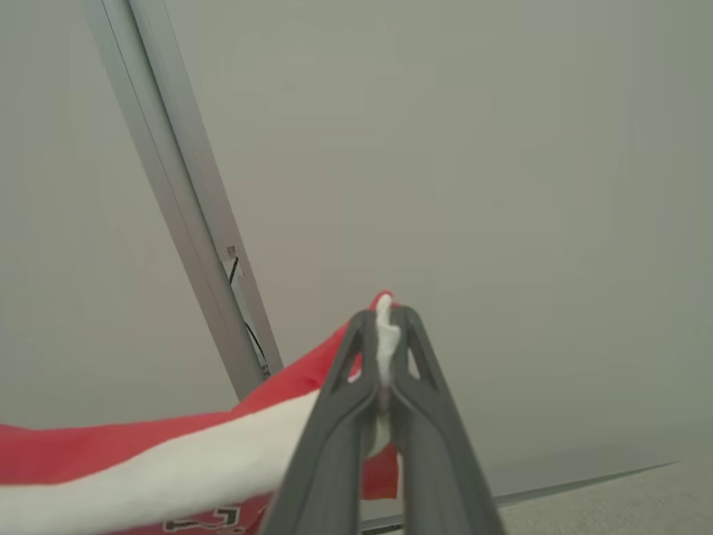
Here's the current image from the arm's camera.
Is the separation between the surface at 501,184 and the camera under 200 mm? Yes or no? no
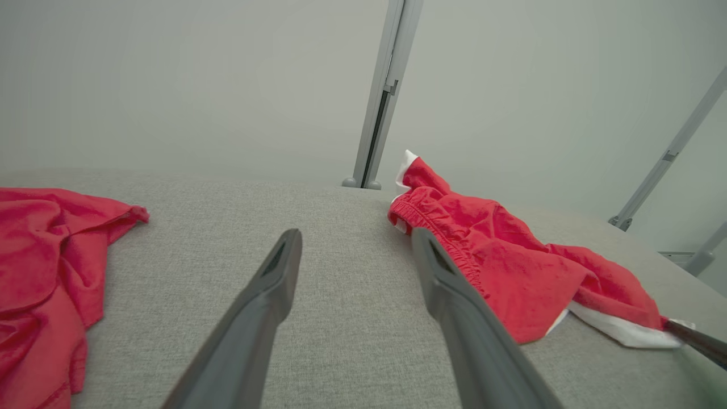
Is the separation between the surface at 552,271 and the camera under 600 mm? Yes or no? yes
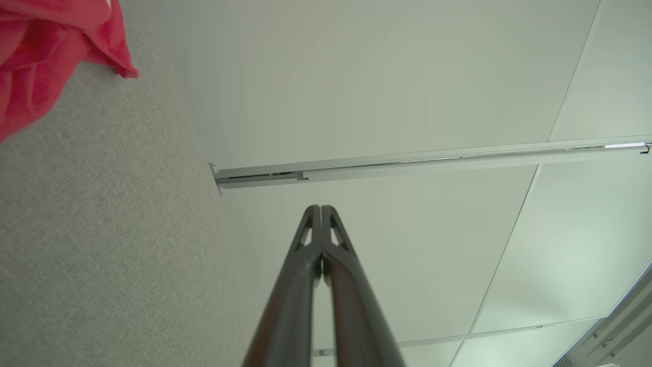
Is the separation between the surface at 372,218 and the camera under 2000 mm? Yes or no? yes
